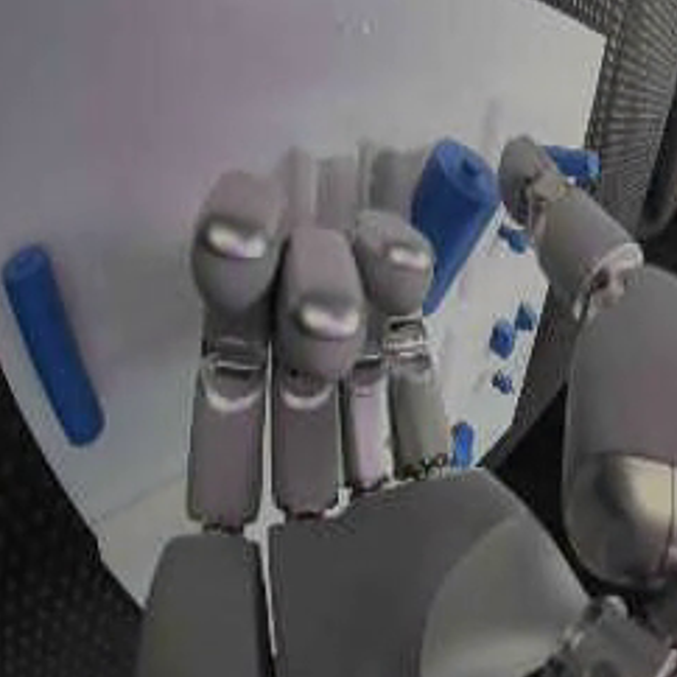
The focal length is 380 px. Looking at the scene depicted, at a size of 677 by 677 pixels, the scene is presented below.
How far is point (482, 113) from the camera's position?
17.5 cm

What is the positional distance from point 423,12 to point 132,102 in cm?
11.6

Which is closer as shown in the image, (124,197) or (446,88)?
(124,197)

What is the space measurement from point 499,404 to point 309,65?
1.160 feet

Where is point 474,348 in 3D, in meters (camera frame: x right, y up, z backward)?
(0.105, -0.008, -0.283)

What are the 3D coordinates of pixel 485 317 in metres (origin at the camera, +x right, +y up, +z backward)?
(0.111, 0.011, -0.271)

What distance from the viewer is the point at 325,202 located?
0.15 metres

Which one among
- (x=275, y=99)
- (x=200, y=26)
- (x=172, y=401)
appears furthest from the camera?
(x=172, y=401)

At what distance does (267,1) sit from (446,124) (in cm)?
10.1

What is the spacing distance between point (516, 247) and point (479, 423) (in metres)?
0.20

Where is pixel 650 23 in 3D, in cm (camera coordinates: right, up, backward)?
(33.9, 28.5, -25.6)

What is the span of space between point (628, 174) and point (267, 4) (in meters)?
0.52

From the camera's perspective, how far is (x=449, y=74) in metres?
0.15

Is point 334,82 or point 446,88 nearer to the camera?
point 334,82

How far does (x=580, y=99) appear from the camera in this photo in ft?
0.75

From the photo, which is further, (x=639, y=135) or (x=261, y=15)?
(x=639, y=135)

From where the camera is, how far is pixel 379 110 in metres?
0.14

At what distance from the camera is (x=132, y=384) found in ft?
0.45

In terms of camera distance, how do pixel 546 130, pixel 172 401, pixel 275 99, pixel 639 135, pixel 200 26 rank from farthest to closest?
pixel 639 135
pixel 546 130
pixel 172 401
pixel 275 99
pixel 200 26

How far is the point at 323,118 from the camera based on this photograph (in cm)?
13.3

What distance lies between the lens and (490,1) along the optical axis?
0.14 metres

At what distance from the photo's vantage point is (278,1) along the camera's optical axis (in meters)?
0.10

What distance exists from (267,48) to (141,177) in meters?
0.05
